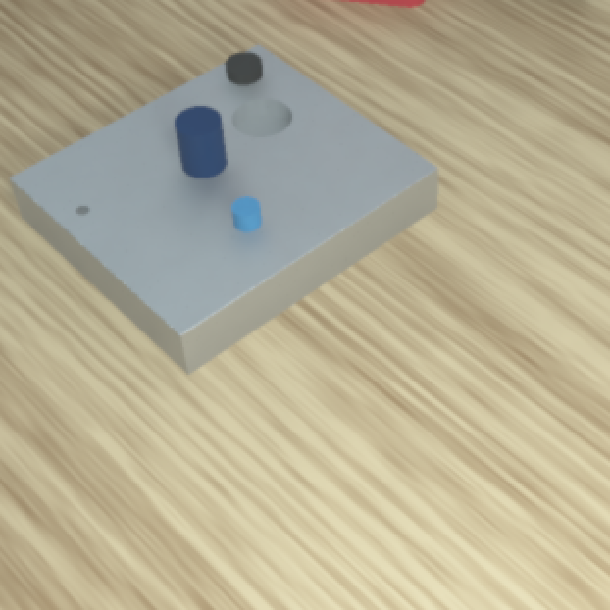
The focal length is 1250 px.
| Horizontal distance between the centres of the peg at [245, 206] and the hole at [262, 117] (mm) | 105 |
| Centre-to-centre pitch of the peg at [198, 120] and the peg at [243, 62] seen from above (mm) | 100 |
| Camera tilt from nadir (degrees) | 42 |
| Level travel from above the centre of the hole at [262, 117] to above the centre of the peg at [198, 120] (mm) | 60 |
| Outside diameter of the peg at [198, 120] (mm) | 31 |
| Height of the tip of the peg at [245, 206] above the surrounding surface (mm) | 14 |
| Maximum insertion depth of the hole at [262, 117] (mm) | 15 |
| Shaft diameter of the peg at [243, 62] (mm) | 27 |
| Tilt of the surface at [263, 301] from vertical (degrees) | 0 |
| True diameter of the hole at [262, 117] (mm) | 42 |
